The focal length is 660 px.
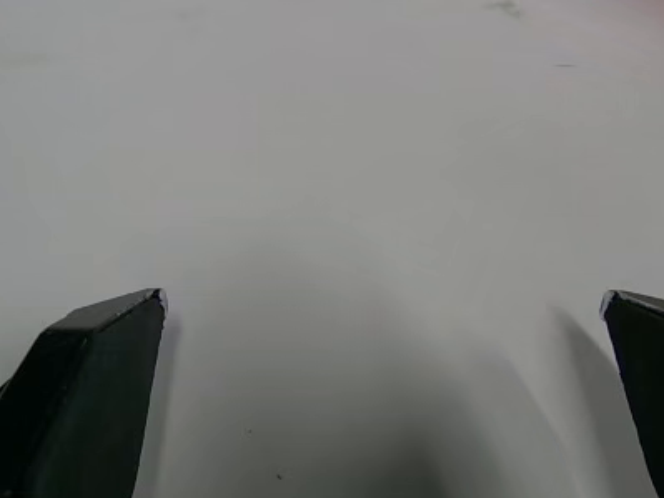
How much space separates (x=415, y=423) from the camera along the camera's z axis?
4.04 inches

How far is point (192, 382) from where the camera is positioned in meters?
0.106

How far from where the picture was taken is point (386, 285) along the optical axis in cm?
12.1

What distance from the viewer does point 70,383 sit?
67 millimetres

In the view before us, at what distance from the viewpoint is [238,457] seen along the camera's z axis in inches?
3.84

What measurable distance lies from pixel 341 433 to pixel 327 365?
0.042ft

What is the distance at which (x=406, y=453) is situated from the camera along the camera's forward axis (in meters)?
0.099

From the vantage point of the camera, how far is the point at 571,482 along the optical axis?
0.315 ft

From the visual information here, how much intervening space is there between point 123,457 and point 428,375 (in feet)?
0.169

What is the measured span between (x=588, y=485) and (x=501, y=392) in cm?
1.9

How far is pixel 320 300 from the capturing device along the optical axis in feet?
0.389

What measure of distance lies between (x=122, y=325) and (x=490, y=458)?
58mm

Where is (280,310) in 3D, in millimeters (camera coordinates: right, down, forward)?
(-9, 11, 117)

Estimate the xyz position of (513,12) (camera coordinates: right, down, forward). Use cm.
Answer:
(5.7, -7.4, 20.9)

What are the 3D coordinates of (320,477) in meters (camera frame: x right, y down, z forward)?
(-0.002, 0.034, 0.096)

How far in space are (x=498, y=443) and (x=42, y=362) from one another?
2.65 inches

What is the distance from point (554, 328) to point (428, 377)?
0.025 m

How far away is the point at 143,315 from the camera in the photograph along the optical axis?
3.49 inches
